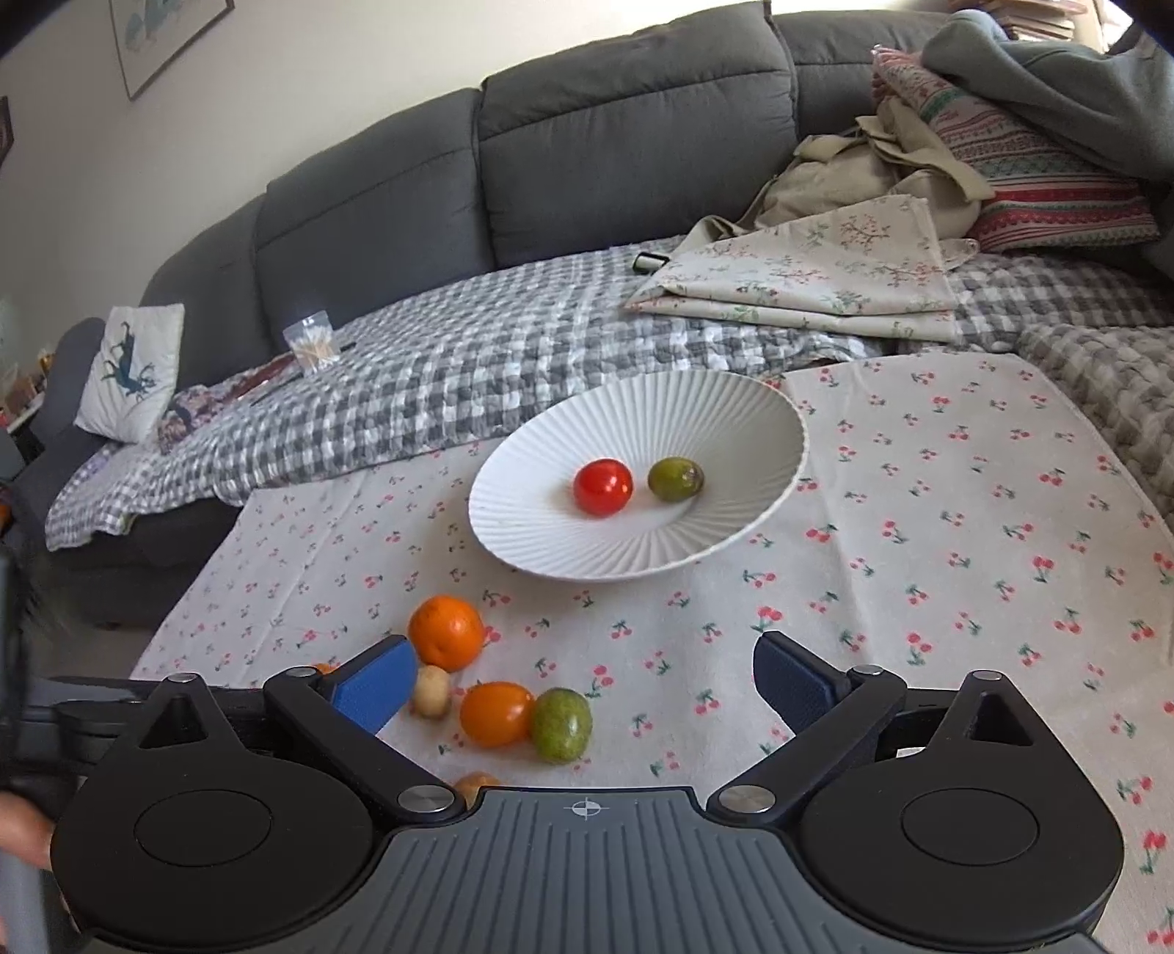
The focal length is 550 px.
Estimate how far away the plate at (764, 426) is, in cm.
33.1
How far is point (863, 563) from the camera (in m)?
0.266
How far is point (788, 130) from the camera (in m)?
0.703
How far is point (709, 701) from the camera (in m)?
0.232
